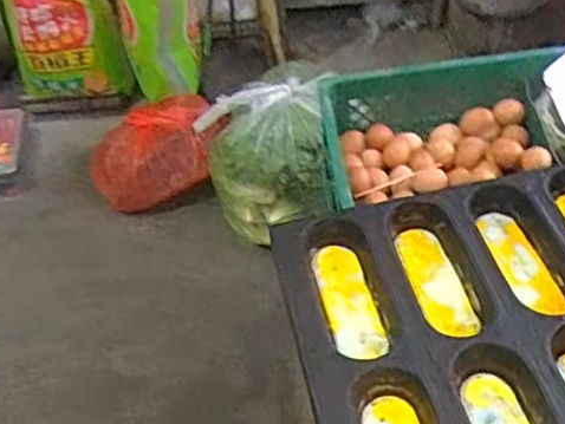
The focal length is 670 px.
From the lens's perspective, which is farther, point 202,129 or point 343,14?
point 343,14

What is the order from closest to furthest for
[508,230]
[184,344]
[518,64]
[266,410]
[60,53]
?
[508,230] → [518,64] → [266,410] → [184,344] → [60,53]

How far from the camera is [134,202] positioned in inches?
72.09

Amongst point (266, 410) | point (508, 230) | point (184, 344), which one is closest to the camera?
point (508, 230)

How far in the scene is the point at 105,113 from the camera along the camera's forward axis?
209.2 cm

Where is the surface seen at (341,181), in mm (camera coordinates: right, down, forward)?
(85, -44, 968)

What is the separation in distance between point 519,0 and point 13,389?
6.093 ft

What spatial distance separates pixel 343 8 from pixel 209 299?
1126 millimetres

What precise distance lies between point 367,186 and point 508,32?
150.5 cm

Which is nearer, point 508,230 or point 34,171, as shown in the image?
point 508,230

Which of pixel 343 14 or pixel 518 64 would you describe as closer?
pixel 518 64

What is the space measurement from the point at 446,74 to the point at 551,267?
1.427 ft

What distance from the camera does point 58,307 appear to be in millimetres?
1734

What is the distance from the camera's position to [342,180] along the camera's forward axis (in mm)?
966

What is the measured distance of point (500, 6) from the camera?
2.10m

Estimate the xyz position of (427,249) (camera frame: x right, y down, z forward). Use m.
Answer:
(0.163, 0.043, 0.745)

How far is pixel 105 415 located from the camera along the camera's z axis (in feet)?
4.98

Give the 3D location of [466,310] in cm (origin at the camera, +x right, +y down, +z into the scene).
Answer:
(19.0, 10.1, 68.2)

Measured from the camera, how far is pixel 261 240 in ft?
5.65

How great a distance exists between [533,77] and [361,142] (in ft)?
0.98

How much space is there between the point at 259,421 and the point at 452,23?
1748 mm

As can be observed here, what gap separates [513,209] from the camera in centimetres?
77.3

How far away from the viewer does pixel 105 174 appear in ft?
6.01
